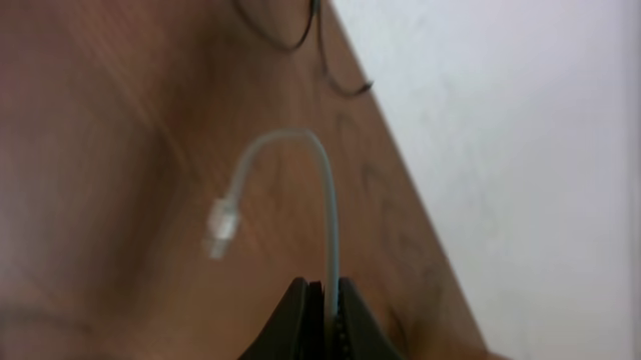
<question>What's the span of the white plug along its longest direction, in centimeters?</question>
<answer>7.4</answer>
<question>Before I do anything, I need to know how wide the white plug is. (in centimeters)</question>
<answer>3.9</answer>
